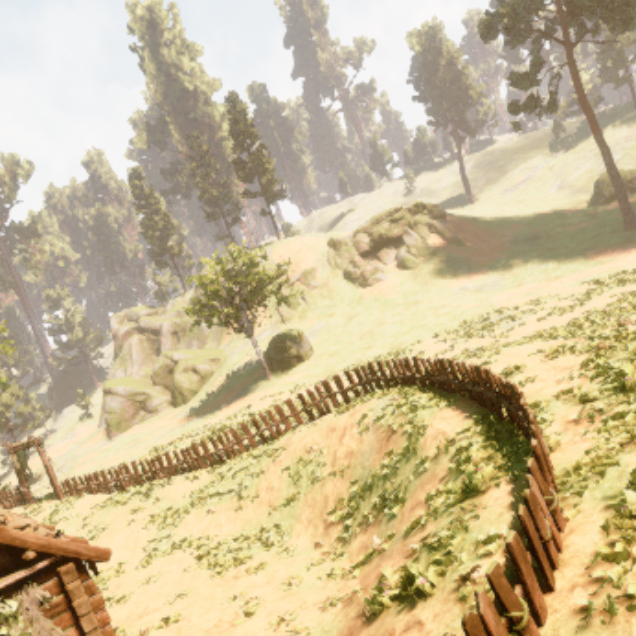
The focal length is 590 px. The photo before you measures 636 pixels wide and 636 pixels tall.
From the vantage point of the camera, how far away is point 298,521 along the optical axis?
19.2 m

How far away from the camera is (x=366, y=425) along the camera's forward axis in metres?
19.1

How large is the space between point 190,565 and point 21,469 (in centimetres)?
1977

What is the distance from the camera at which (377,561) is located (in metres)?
13.4

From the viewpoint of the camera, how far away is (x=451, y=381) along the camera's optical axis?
16997mm

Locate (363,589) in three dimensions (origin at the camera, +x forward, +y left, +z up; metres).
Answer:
(12.80, -1.01, -6.16)

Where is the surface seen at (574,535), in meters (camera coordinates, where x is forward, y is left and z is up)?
(8.71, -3.88, -3.33)

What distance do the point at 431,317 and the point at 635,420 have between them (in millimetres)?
31907

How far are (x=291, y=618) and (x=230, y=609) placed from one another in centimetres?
253

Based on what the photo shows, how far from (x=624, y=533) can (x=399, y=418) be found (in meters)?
10.1

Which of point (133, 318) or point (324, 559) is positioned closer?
point (324, 559)

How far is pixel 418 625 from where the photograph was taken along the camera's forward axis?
30.1 ft

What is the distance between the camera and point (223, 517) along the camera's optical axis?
22.3 meters

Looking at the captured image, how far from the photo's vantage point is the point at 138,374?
196ft

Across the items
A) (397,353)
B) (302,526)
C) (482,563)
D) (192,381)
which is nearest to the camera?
(482,563)

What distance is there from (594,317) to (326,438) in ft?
47.8

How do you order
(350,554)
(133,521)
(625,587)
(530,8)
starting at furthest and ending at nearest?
(530,8)
(133,521)
(350,554)
(625,587)

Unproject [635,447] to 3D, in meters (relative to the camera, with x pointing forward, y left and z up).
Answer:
(10.05, -5.46, -2.27)

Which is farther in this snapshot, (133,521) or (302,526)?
(133,521)

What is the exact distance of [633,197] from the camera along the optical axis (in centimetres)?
5546

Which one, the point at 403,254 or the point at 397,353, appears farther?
the point at 403,254

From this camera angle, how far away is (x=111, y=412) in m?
55.3

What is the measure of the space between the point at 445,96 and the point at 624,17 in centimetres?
3799
